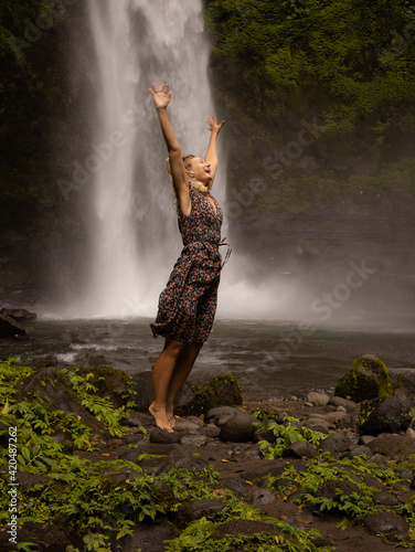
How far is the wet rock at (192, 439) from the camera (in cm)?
372.3
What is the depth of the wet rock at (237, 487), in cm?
272.7
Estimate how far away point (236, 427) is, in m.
3.781
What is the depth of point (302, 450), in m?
3.271
